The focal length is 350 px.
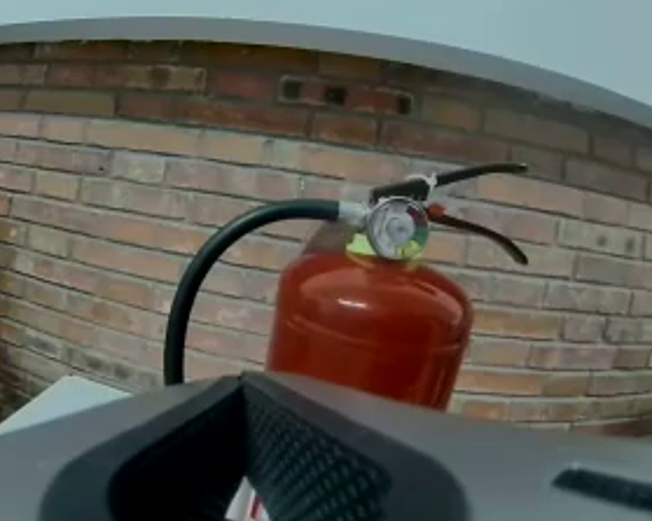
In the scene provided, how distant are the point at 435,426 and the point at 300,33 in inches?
20.19

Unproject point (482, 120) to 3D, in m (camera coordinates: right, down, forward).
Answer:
(0.288, -0.238, 0.597)

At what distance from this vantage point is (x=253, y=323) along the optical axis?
629 millimetres

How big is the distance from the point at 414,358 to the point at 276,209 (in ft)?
0.39

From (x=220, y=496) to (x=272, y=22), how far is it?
0.51m

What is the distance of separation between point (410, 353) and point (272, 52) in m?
0.56

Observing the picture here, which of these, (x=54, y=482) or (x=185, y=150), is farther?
(x=185, y=150)

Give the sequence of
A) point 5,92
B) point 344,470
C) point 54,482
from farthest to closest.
point 5,92, point 344,470, point 54,482

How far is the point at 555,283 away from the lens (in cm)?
66.2

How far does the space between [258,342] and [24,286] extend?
0.52 m

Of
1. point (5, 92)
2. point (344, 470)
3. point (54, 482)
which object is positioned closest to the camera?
point (54, 482)

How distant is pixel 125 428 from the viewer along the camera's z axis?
0.239ft

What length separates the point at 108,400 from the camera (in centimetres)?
59.0

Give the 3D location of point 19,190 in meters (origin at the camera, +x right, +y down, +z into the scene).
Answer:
(-0.631, -0.128, 0.548)

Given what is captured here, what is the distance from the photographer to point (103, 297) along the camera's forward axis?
60.1 centimetres

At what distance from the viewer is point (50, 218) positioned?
56.5 centimetres

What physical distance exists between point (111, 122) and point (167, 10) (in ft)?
0.86

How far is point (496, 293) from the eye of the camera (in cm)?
65.4

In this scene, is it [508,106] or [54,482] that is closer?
[54,482]

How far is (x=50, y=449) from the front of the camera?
5.8 cm

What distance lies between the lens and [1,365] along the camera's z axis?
61.2 cm

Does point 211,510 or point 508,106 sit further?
point 508,106

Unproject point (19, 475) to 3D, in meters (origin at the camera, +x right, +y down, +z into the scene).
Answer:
(-0.054, 0.044, 0.047)
